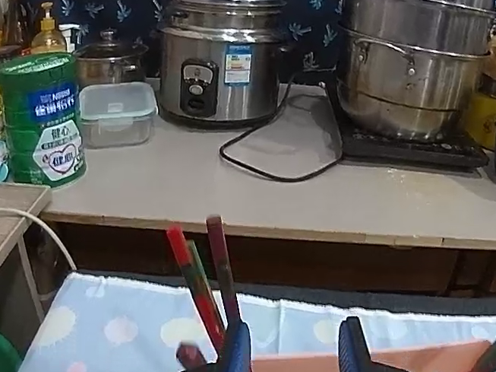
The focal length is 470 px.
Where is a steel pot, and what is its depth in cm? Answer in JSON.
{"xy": [222, 36], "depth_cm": 78.2}
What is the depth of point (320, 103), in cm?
107.5
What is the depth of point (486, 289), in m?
0.850
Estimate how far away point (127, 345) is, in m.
0.428
